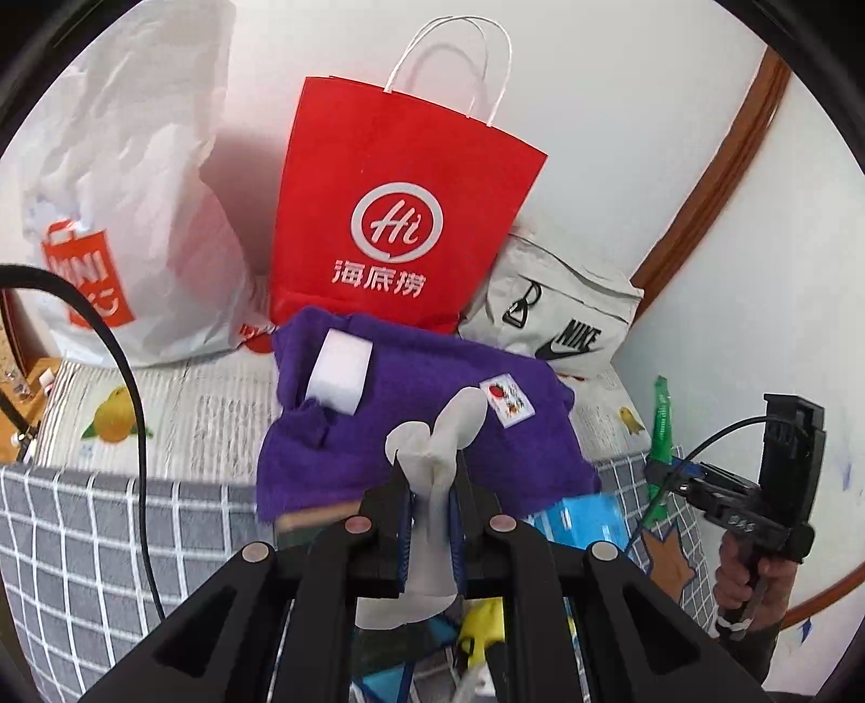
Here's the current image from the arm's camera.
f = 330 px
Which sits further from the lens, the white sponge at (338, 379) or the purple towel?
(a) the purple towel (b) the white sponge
(b) the white sponge
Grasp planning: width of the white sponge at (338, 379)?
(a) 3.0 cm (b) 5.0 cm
(b) 5.0 cm
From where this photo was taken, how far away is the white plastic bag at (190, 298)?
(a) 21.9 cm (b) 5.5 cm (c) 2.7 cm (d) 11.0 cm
(a) 21.9 cm
